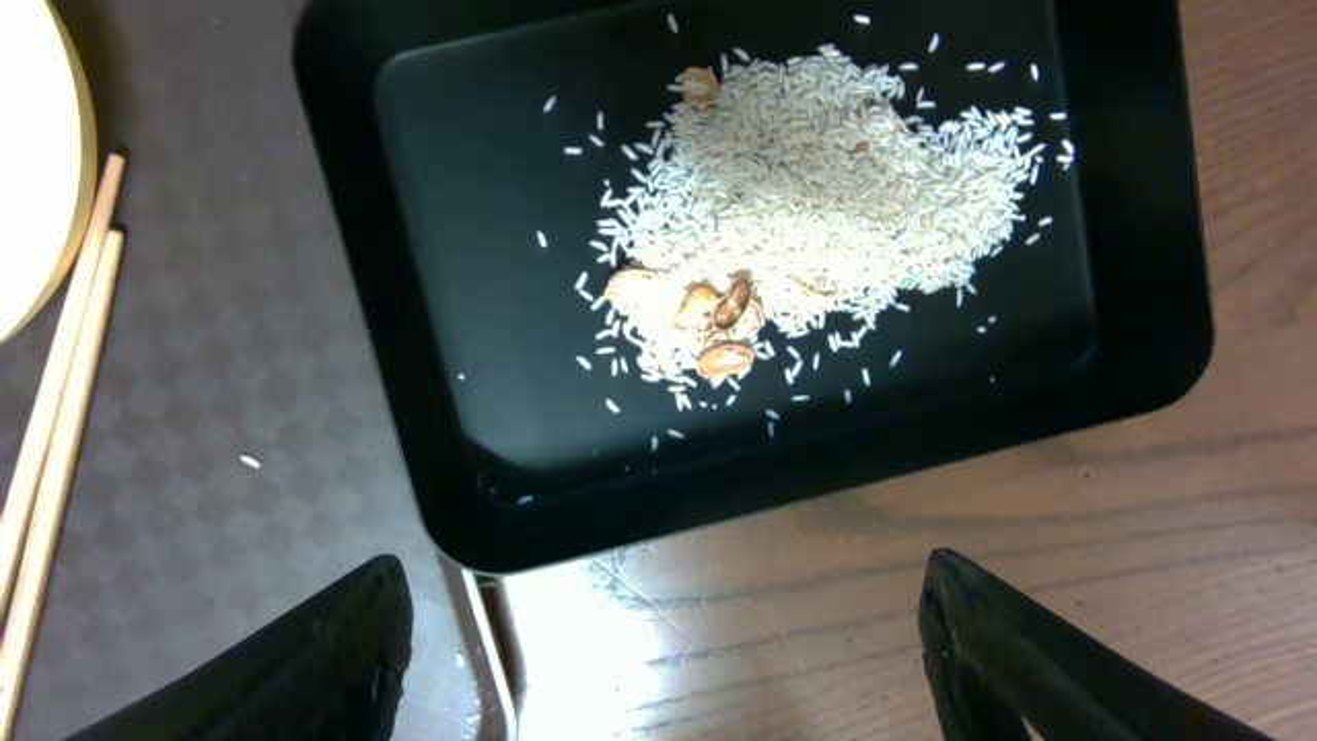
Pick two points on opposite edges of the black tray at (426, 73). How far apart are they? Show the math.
True size ~ 28.0 cm
Opposite edges: (360, 292), (1196, 198)
Size in the image = sqrt((1196 - 360)**2 + (292 - 198)**2) = 841 px
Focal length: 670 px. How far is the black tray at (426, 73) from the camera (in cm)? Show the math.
Distance = focal length * true size / size in the image = 670 * 28.0 / 841 = 22.3 cm
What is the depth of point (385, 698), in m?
0.087
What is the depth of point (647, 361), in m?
0.248
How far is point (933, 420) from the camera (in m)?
0.258
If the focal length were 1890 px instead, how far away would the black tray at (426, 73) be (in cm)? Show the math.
Distance = focal length * true size / size in the image = 1890 * 28.0 / 841 = 62.9 cm
